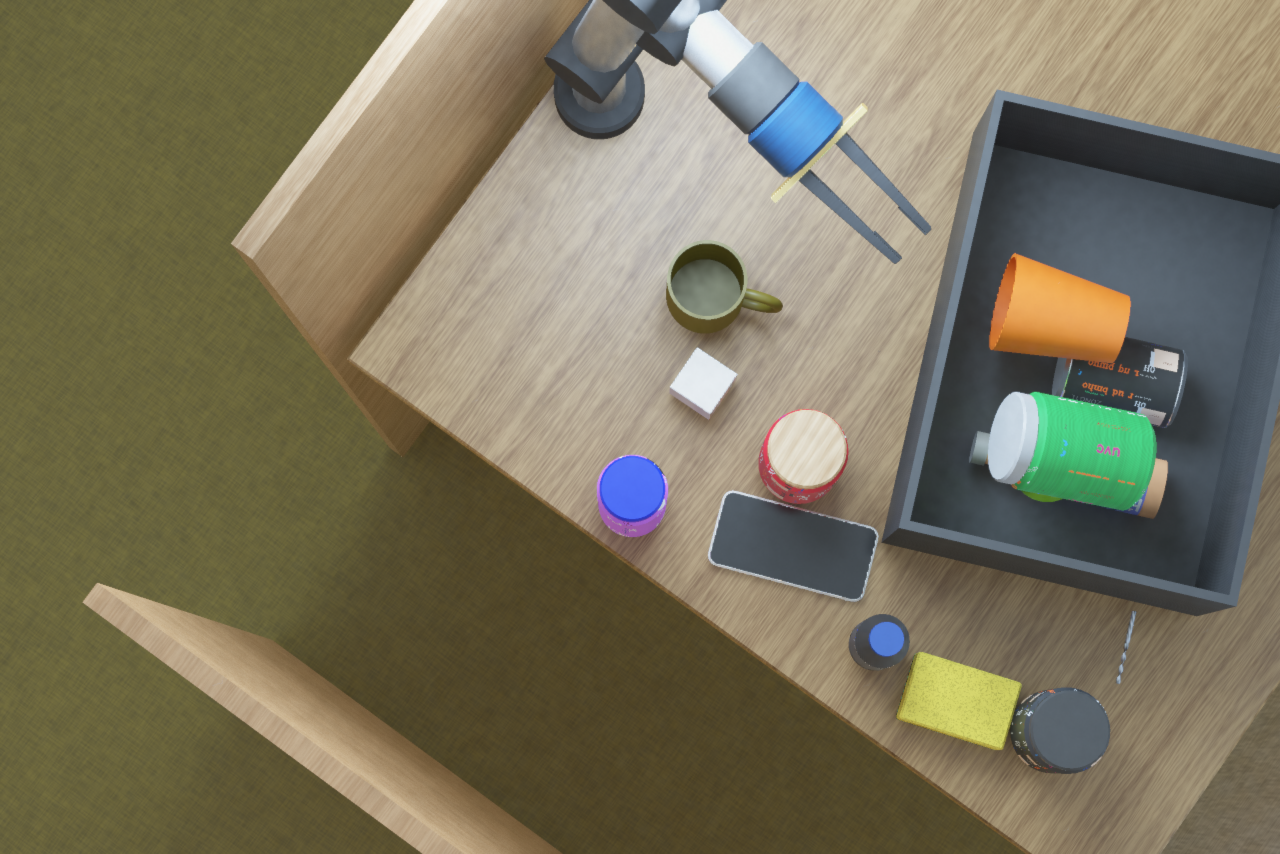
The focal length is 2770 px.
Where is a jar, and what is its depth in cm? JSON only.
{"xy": [632, 495], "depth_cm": 242.7}
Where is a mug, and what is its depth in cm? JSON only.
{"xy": [711, 288], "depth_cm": 259.8}
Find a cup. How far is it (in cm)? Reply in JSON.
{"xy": [1057, 314], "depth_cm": 245.3}
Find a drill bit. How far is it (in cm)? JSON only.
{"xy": [1126, 645], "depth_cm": 256.1}
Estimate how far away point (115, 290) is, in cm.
348.0
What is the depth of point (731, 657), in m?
3.428
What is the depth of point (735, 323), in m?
2.598
